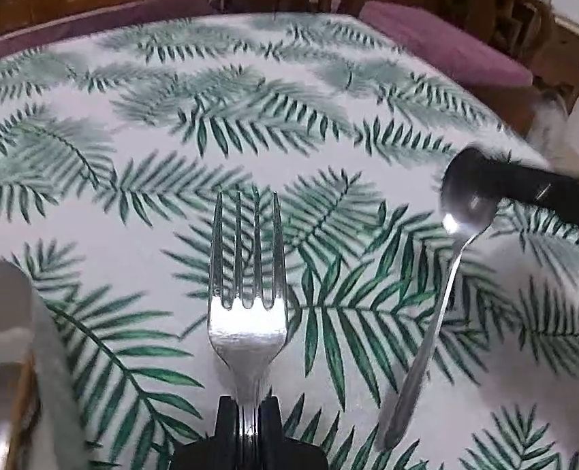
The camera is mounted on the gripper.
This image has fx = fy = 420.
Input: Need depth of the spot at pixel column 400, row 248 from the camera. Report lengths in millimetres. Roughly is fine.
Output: 271
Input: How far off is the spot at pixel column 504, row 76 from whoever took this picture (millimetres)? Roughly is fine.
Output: 956
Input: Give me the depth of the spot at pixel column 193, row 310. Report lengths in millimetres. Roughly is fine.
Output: 215
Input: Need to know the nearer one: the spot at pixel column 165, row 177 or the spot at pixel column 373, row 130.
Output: spot at pixel column 165, row 177
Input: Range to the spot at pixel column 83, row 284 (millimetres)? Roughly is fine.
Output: 216
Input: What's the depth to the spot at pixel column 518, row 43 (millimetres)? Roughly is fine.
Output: 1071
